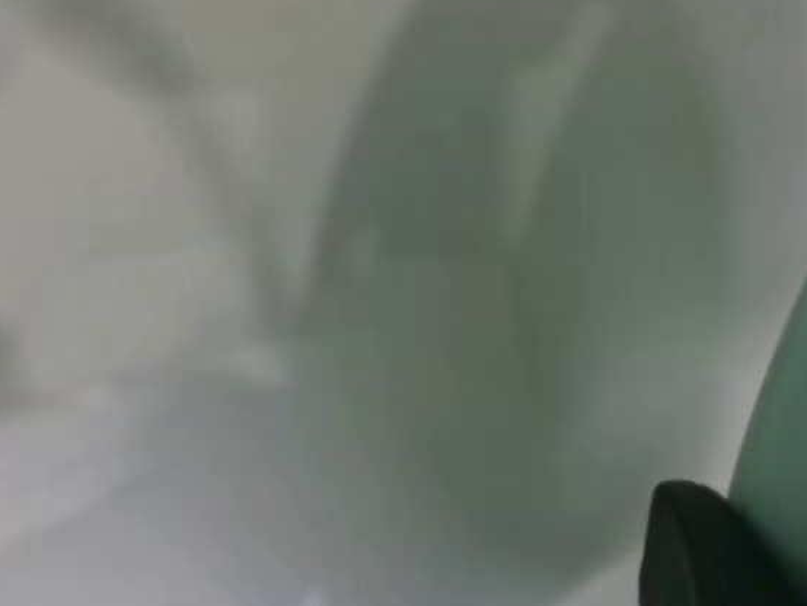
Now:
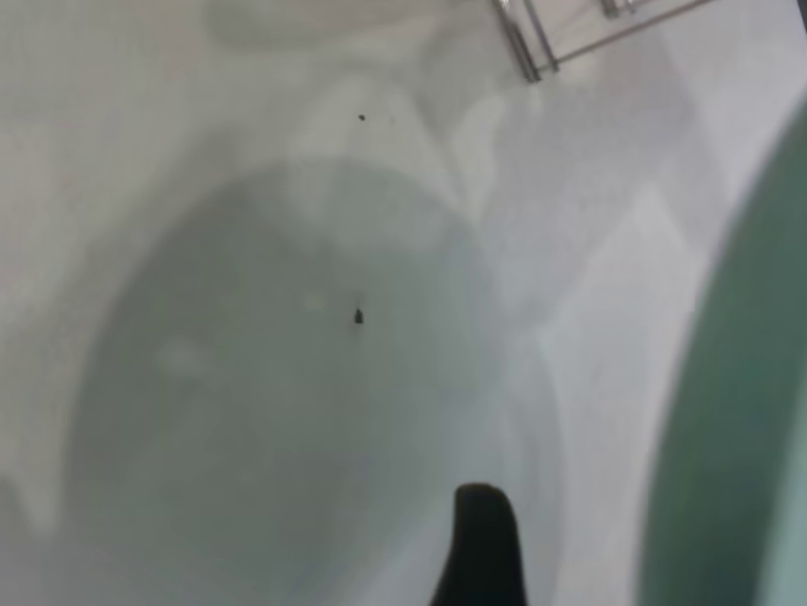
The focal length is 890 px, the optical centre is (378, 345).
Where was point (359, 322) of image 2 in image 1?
out of view
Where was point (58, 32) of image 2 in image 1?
out of view
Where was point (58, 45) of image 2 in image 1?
out of view
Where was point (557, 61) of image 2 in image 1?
out of view
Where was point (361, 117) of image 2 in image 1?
out of view
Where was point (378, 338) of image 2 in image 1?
out of view
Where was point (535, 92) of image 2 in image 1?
out of view
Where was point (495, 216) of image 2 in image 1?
out of view
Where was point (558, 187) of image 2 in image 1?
out of view
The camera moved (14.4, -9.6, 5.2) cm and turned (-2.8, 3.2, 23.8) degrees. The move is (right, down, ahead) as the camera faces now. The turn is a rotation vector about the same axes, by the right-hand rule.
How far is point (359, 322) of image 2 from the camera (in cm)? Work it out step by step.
Match in image 1: out of view, so can't triangulate
Estimated depth ≈ 27.8 cm
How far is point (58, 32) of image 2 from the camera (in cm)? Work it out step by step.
Match in image 1: out of view, so can't triangulate
Estimated depth ≈ 21.4 cm
